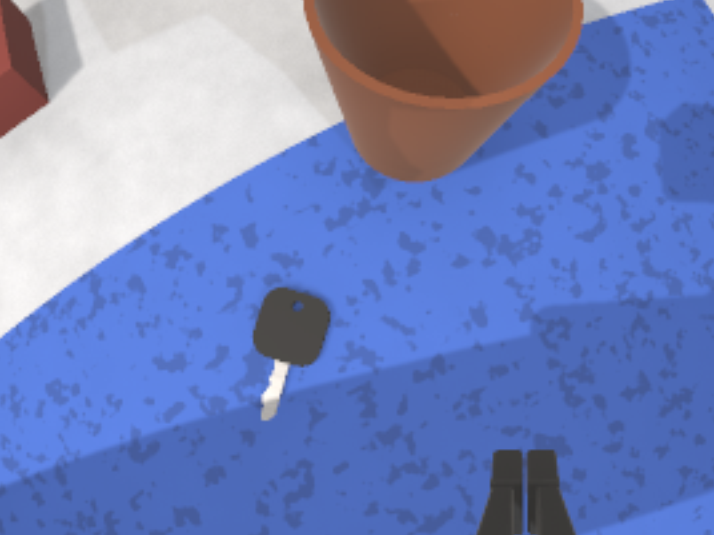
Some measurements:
**Question:** Give an estimate of the distance between the cup at pixel (438, 25) and the key at pixel (289, 336). I need it in centimeters.
**Answer:** 13.2 centimetres

**Question:** Give an estimate of the distance between pixel (443, 432) and pixel (531, 318). I need it in centimeters.
**Answer:** 5.8 centimetres

**Question:** Give an estimate of the distance between pixel (86, 272) and pixel (579, 113). I need it in centimeters.
**Answer:** 22.4 centimetres

